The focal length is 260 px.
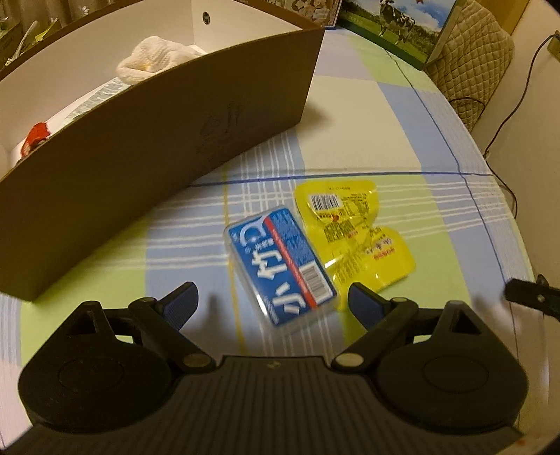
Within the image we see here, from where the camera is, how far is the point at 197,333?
17.2cm

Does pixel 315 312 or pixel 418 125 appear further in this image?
pixel 418 125

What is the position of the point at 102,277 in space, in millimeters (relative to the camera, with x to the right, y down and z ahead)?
(-143, 46, 180)

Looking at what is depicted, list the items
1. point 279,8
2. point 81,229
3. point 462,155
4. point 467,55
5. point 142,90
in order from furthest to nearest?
1. point 467,55
2. point 462,155
3. point 279,8
4. point 81,229
5. point 142,90

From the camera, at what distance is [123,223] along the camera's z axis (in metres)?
0.195

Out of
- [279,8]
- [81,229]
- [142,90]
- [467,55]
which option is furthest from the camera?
[467,55]

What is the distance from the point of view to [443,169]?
0.898 feet

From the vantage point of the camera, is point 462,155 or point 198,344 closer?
point 198,344

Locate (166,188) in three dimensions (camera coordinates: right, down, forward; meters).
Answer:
(-0.090, -0.028, 0.204)

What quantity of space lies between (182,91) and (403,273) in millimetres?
198

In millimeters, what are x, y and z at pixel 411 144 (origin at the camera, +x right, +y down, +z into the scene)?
(172, -97, 284)

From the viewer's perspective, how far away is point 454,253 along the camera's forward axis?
0.733 ft

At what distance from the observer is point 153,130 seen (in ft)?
0.479

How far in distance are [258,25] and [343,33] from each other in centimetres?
30.2

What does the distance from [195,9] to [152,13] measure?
6.4cm

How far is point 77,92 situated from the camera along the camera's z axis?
25.2 cm

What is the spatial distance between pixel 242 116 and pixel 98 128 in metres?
0.116

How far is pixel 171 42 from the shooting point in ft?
0.774

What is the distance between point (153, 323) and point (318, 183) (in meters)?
0.190

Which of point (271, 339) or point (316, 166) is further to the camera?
point (316, 166)

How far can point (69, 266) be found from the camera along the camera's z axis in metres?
0.173

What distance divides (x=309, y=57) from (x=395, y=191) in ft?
0.510

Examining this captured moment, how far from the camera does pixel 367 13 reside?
0.365 meters
